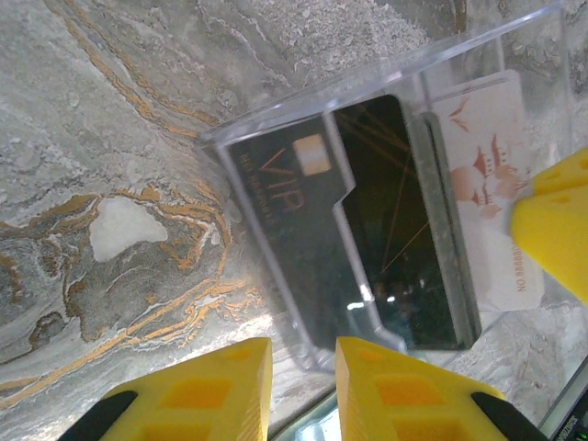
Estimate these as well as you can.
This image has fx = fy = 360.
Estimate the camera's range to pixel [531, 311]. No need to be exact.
29 centimetres

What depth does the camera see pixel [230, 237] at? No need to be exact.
13 centimetres

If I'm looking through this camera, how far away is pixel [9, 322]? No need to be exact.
9 centimetres

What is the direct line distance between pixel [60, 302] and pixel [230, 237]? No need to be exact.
5 centimetres

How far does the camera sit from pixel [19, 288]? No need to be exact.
9 centimetres

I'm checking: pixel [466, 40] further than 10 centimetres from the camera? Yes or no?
Yes

